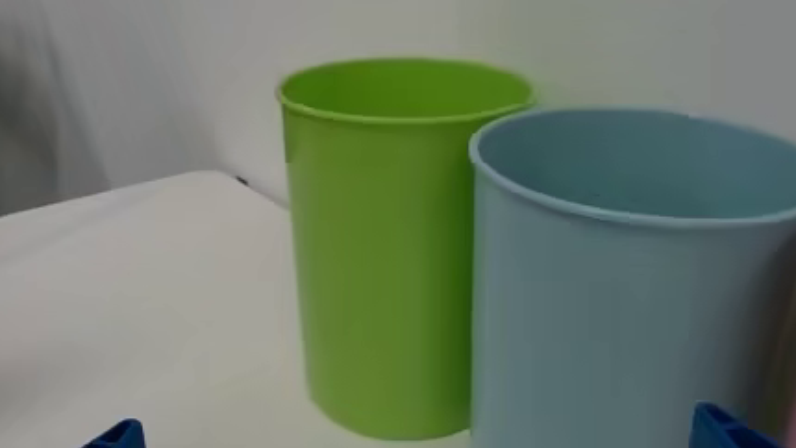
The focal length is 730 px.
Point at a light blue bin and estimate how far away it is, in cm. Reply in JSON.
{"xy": [606, 282], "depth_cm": 28.8}
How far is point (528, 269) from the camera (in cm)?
31.0
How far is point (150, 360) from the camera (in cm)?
56.5
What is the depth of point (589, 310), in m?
0.297
